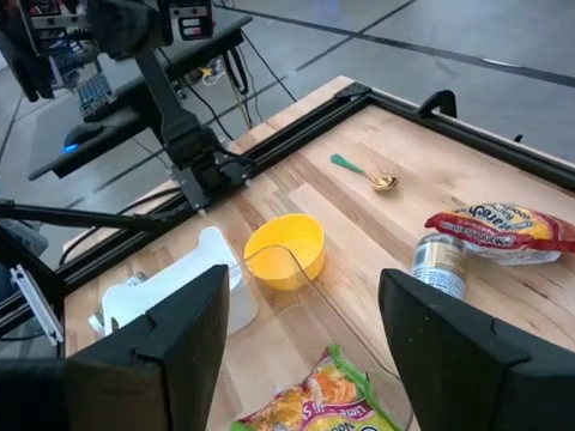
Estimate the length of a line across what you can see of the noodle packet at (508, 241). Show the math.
Real size ≈ 6.9 cm
Opposite edges: (502, 264), (520, 206)
Apparent size = √((520 - 502)² + (264 - 206)²) = 61 px
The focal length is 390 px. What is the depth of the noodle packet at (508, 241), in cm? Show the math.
Depth = focal length · real size / apparent size = 390 · 6.9 / 61 = 44.1 cm
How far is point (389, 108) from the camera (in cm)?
77.0
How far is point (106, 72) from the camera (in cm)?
134.0
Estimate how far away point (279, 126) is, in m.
0.890
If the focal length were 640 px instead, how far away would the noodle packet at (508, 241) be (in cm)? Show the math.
Depth = focal length · real size / apparent size = 640 · 6.9 / 61 = 72.4 cm
